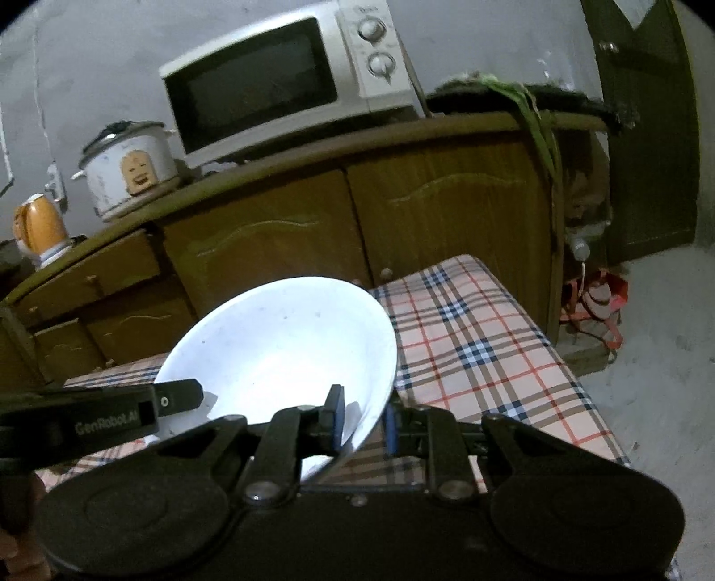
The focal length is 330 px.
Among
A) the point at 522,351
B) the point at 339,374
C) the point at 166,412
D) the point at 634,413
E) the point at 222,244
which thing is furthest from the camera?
the point at 634,413

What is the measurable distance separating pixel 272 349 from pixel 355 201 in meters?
0.394

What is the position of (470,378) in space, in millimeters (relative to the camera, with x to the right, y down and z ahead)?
(119, 68, 334)

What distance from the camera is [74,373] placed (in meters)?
0.745

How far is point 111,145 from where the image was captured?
1.891ft

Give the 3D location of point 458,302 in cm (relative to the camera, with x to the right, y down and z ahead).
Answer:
(14.0, -1.6, 45.2)

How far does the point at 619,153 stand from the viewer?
0.884 m

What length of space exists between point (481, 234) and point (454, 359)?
300 millimetres

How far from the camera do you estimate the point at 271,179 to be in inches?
20.21

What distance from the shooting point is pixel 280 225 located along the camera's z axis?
0.555 metres

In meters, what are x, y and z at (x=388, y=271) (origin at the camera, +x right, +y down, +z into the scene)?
(0.054, -0.076, 0.597)

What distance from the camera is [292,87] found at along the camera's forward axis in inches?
19.37

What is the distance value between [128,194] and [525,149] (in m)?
0.883

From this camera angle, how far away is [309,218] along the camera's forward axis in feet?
1.806

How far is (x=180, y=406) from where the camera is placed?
15.8 cm

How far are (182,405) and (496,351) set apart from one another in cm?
31.6

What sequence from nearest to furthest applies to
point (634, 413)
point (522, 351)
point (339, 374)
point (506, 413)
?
1. point (339, 374)
2. point (506, 413)
3. point (522, 351)
4. point (634, 413)

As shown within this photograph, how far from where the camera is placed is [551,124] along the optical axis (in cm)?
44.2

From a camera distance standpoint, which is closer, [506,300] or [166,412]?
[166,412]

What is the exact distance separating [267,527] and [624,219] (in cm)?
157.5

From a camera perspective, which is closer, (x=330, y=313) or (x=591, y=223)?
(x=330, y=313)

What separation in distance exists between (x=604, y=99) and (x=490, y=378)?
1198mm
